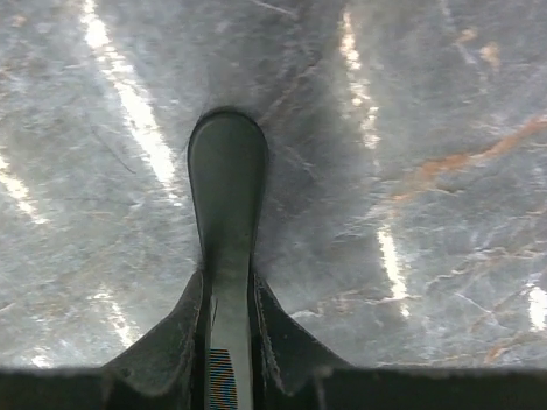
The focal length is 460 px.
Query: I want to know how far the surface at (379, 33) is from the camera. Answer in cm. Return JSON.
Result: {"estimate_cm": 10.5}
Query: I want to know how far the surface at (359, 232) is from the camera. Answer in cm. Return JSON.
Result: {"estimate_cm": 13.9}
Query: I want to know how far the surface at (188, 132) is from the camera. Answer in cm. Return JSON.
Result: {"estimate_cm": 11.8}
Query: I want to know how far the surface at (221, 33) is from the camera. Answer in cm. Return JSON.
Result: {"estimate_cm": 10.4}
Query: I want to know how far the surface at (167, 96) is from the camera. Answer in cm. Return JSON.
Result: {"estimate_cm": 11.2}
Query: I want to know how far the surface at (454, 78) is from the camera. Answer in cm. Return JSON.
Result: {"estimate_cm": 11.1}
